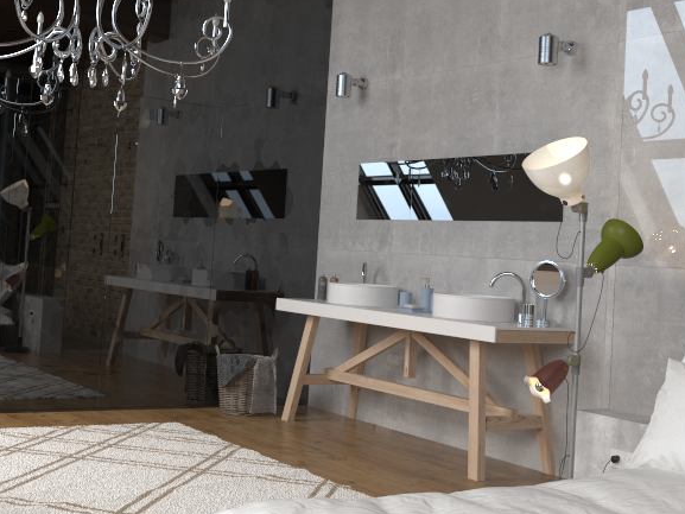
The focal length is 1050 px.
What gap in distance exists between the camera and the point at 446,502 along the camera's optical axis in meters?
2.96

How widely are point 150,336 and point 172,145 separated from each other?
125cm

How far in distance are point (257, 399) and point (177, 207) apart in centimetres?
134

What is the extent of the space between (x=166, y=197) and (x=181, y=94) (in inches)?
70.5

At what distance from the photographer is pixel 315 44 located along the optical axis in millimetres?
7404

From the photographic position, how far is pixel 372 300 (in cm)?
638

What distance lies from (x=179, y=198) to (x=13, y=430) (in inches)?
75.0

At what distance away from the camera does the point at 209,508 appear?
428cm

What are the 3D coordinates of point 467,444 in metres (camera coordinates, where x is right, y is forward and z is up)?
(0.71, 6.14, -1.07)

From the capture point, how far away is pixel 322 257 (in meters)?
7.42

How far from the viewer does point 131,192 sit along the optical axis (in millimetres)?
6633

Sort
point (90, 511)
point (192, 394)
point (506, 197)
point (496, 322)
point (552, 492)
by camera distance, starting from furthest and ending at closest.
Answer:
1. point (192, 394)
2. point (506, 197)
3. point (496, 322)
4. point (90, 511)
5. point (552, 492)

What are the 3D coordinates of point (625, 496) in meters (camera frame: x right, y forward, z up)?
(0.82, 3.18, -0.70)

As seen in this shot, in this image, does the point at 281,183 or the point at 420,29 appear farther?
the point at 281,183

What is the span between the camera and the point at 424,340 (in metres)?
6.06

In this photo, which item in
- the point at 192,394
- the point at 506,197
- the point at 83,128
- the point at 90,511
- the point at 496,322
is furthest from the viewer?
the point at 192,394

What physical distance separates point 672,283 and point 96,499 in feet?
8.07

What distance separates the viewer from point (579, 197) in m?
4.13

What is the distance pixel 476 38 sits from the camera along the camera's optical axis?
6224 mm

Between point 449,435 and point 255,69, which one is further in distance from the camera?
point 255,69

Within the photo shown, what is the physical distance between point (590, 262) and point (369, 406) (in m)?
2.94

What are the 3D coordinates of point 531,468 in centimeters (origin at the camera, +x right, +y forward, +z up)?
(100, 573, -112)
